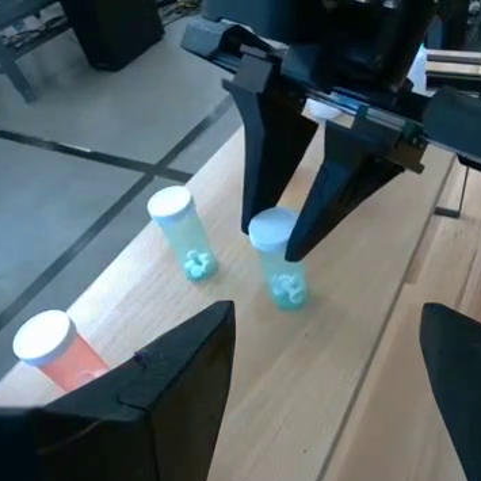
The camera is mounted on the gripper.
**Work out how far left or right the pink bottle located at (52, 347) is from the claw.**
left 119 mm

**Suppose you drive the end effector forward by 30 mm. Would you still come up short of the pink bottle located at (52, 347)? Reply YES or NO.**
YES

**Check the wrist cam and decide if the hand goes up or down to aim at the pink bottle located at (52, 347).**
down

